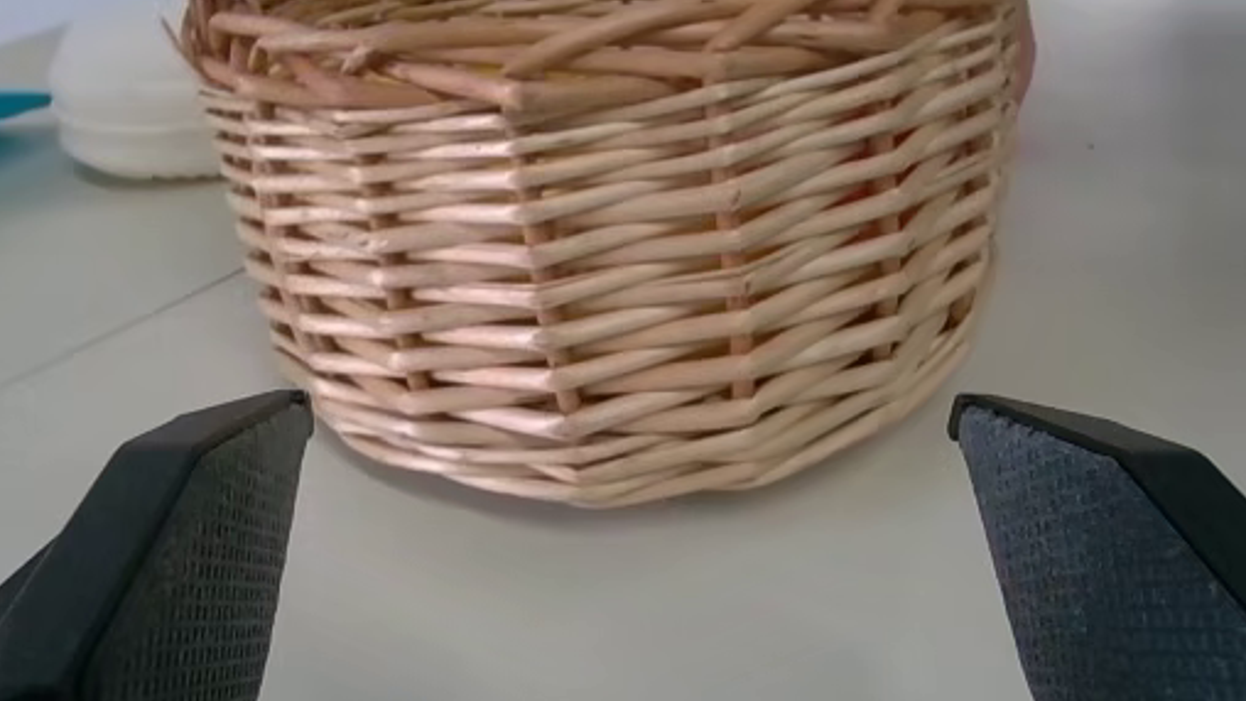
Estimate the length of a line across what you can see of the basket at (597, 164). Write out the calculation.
Actual size ≈ 17.7 cm
Opposite edges: (210, 105), (991, 225)
Size in pixels = sqrt((991 - 210)^2 + (225 - 105)^2) = 790 px
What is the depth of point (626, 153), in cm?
17.7
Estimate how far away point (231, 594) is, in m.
0.082
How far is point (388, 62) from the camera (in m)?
0.177
